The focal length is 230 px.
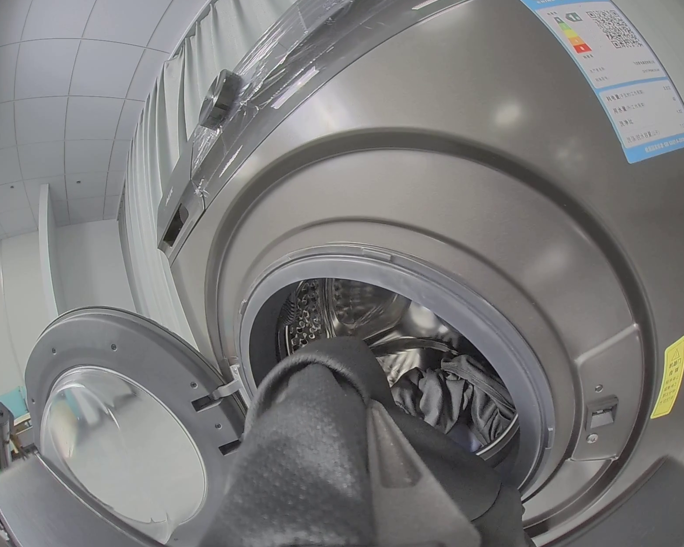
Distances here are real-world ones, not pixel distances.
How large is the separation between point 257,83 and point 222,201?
11.7cm

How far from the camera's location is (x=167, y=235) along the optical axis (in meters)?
0.313

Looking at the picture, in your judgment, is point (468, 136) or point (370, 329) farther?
point (370, 329)

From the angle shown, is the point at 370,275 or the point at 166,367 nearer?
the point at 370,275

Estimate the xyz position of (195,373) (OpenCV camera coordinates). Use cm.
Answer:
(-20.1, 13.6, 26.2)

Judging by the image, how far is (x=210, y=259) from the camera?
0.255m

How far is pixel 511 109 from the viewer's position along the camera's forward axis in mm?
79

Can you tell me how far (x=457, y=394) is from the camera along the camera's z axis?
286 mm

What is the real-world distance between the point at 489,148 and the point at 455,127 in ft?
0.067

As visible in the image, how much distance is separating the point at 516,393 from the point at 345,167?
17.8 centimetres

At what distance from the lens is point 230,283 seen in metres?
0.250

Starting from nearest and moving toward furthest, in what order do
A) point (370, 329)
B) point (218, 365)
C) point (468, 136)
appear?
1. point (468, 136)
2. point (218, 365)
3. point (370, 329)

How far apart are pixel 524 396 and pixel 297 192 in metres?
0.207

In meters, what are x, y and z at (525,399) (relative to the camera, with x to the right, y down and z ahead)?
(0.111, 0.076, 0.101)

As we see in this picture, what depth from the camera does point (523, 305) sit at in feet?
0.335

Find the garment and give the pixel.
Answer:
[312,460]

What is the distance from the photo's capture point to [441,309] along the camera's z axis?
124 mm

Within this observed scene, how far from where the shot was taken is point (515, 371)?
10.4cm
